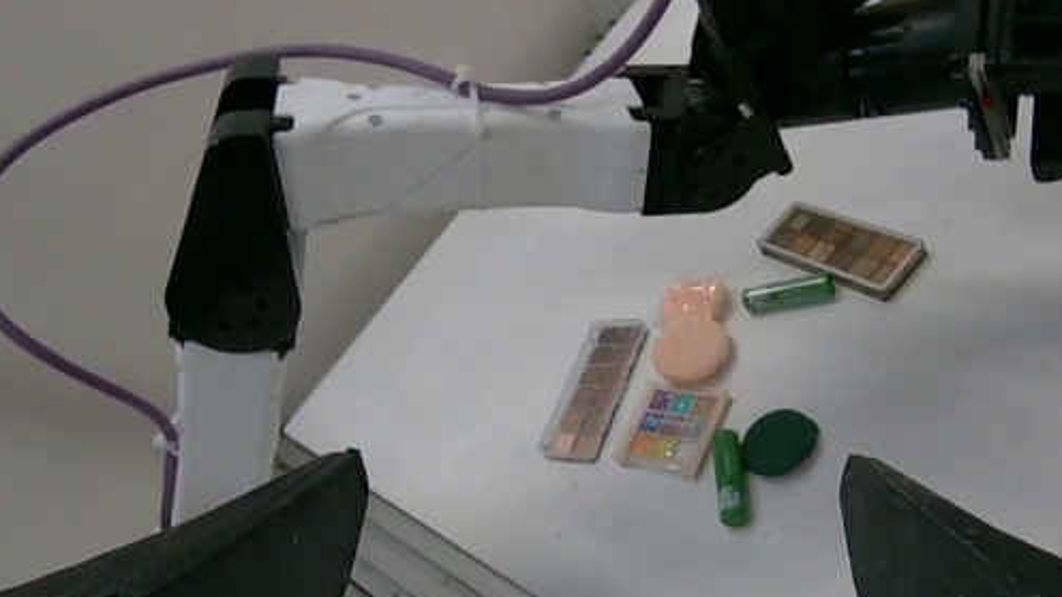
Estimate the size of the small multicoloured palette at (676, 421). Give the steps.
True size ≈ 6.5 cm
Edge pixels: (659, 469), (688, 390)
Size in the image = √((688 - 659)² + (469 - 390)²) = 84 px
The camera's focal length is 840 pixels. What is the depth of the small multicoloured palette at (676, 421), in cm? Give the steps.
Distance from the camera = focal length · true size / size in the image = 840 · 6.5 / 84 = 65.0 cm
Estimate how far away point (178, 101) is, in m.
0.787
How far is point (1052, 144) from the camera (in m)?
0.400
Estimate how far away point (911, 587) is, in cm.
11.0
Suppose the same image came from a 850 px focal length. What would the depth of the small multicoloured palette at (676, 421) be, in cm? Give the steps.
Distance from the camera = focal length · true size / size in the image = 850 · 6.5 / 84 = 65.8 cm
